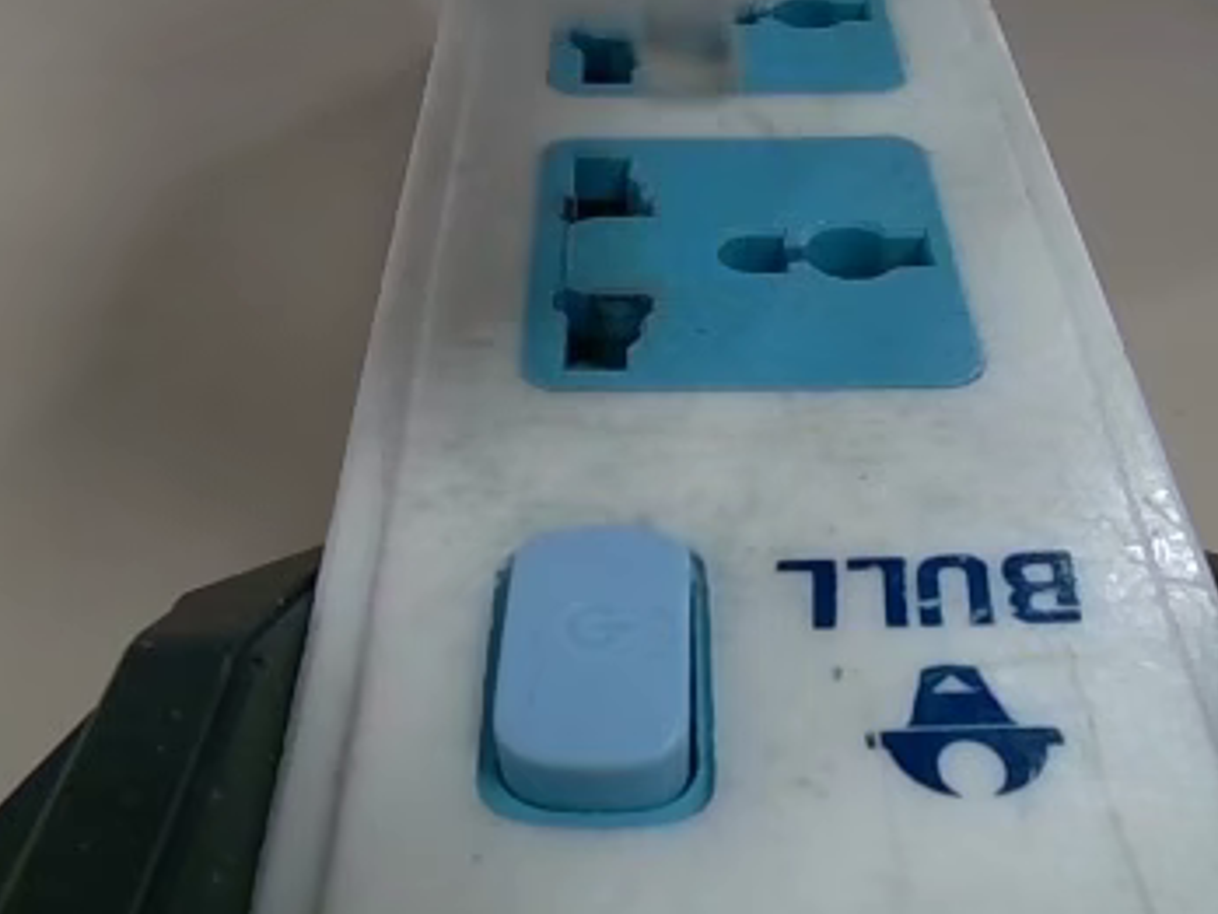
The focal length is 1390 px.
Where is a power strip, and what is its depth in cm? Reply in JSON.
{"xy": [981, 908], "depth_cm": 7.1}
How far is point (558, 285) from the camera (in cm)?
10.9
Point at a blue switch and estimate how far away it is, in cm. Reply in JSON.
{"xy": [600, 604], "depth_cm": 8.1}
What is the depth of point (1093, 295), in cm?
10.7
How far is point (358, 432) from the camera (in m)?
0.099
